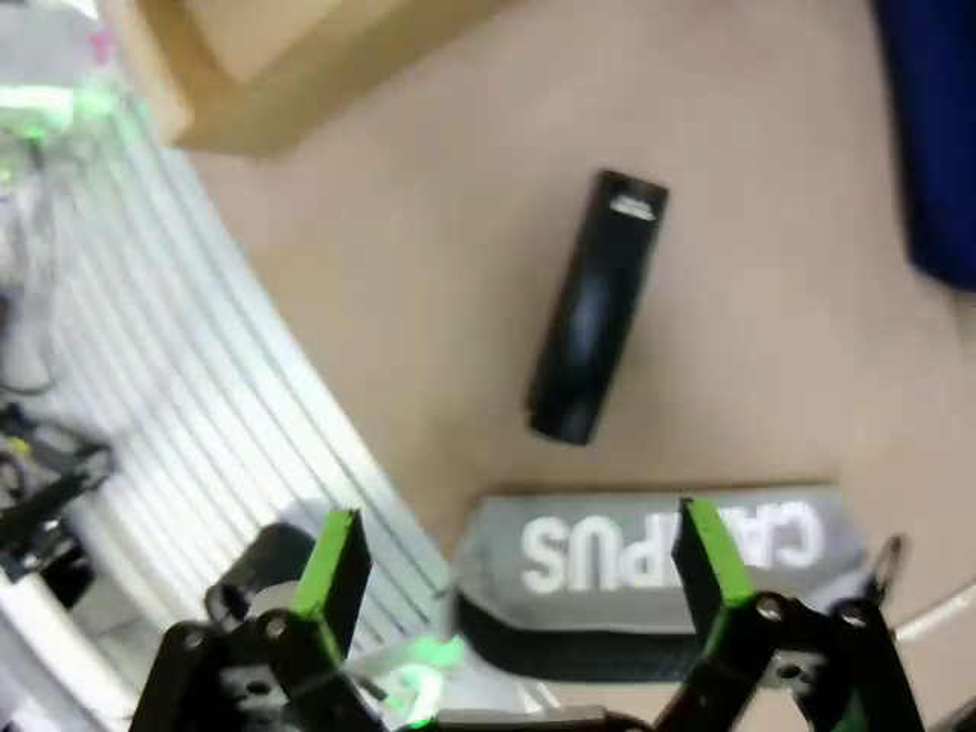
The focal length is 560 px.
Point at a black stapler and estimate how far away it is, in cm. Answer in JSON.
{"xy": [598, 305], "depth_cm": 21.0}
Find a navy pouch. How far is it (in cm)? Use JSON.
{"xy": [934, 138], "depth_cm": 18.2}
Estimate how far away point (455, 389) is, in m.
0.27
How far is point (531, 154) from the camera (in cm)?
24.0
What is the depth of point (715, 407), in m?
0.26
